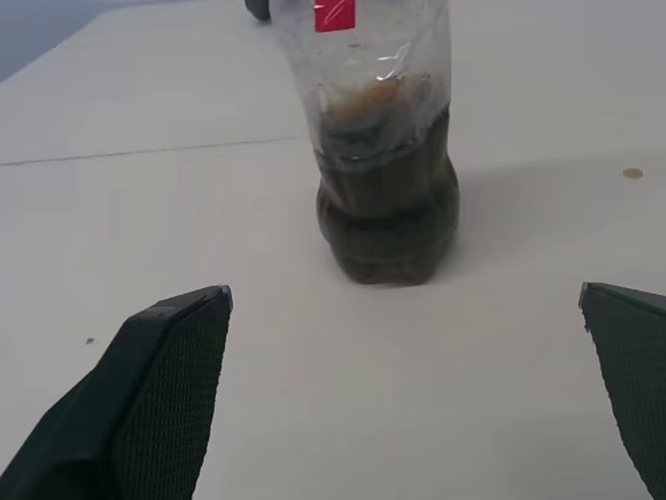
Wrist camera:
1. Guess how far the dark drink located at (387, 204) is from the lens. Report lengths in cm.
20.3
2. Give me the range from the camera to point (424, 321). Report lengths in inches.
8.4
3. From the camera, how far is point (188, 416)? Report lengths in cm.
7.9
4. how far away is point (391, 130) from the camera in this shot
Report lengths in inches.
7.3
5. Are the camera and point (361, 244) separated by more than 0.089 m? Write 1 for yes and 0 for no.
1
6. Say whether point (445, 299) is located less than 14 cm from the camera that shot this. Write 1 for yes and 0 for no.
0
